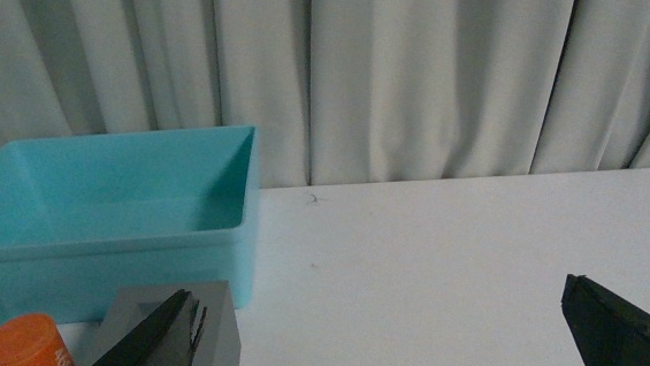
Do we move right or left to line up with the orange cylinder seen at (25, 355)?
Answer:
The answer is left.
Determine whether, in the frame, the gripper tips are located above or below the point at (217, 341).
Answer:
The gripper tips appear above the point at (217, 341) in the frame.
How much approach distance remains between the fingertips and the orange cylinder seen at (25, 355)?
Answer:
Close to 14.5 centimeters.
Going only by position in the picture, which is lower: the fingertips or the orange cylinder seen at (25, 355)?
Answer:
The orange cylinder seen at (25, 355) is lower in the picture.
